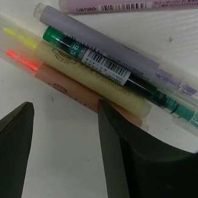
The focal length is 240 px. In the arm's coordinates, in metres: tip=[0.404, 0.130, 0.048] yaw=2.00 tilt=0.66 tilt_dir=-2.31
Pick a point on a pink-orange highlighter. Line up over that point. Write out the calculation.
Pink-orange highlighter: at (63, 87)
Where the gripper would land: (71, 99)
Offset right in the picture: about -0.005 m
Offset up in the picture: about 0.009 m
Picture right, in the arm's axes = (cos(yaw), sin(yaw)) = (cos(2.00), sin(2.00)) = (-0.416, 0.909)
Picture up, in the arm's axes = (-sin(yaw), cos(yaw)) = (-0.909, -0.416)
Move = offset right * picture right + offset up * picture up = -0.005 * (-0.416, 0.909) + 0.009 * (-0.909, -0.416) = (-0.006, -0.008) m
Goal = tip + move = (0.404, 0.130) + (-0.006, -0.008) = (0.398, 0.122) m
Length of the move = sqrt((-0.006)^2 + (-0.008)^2) = 0.010 m
Lined up before moving (within 0.02 m)? 0.010 < 0.02, so yes
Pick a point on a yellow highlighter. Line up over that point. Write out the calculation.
Yellow highlighter: at (79, 69)
Where the gripper would land: (71, 99)
Offset right in the picture: about 0.006 m
Offset up in the picture: about 0.022 m
Picture right, in the arm's axes = (cos(yaw), sin(yaw)) = (cos(2.00), sin(2.00)) = (-0.416, 0.909)
Picture up, in the arm's axes = (-sin(yaw), cos(yaw)) = (-0.909, -0.416)
Move = offset right * picture right + offset up * picture up = 0.006 * (-0.416, 0.909) + 0.022 * (-0.909, -0.416) = (-0.022, -0.004) m
Goal = tip + move = (0.404, 0.130) + (-0.022, -0.004) = (0.382, 0.126) m
Length of the move = sqrt((-0.022)^2 + (-0.004)^2) = 0.022 m
Lined up before moving (within 0.02 m)? 0.022 >= 0.02, so no
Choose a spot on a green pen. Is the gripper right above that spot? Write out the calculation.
Green pen: at (134, 76)
Where the gripper would land: (71, 99)
Offset right in the picture: about 0.039 m
Offset up in the picture: about 0.018 m
Picture right, in the arm's axes = (cos(yaw), sin(yaw)) = (cos(2.00), sin(2.00)) = (-0.416, 0.909)
Picture up, in the arm's axes = (-sin(yaw), cos(yaw)) = (-0.909, -0.416)
Move = offset right * picture right + offset up * picture up = 0.039 * (-0.416, 0.909) + 0.018 * (-0.909, -0.416) = (-0.033, 0.028) m
Goal = tip + move = (0.404, 0.130) + (-0.033, 0.028) = (0.371, 0.158) m
Length of the move = sqrt((-0.033)^2 + 0.028^2) = 0.043 m
Lined up (within 0.02 m)? 0.043 >= 0.02, so no
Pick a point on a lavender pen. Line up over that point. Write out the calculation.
Lavender pen: at (121, 52)
Where the gripper would land: (71, 99)
Offset right in the picture: about 0.032 m
Offset up in the picture: about 0.034 m
Picture right, in the arm's axes = (cos(yaw), sin(yaw)) = (cos(2.00), sin(2.00)) = (-0.416, 0.909)
Picture up, in the arm's axes = (-sin(yaw), cos(yaw)) = (-0.909, -0.416)
Move = offset right * picture right + offset up * picture up = 0.032 * (-0.416, 0.909) + 0.034 * (-0.909, -0.416) = (-0.044, 0.015) m
Goal = tip + move = (0.404, 0.130) + (-0.044, 0.015) = (0.360, 0.145) m
Length of the move = sqrt((-0.044)^2 + 0.015^2) = 0.046 m
Lined up before moving (within 0.02 m)? 0.046 >= 0.02, so no
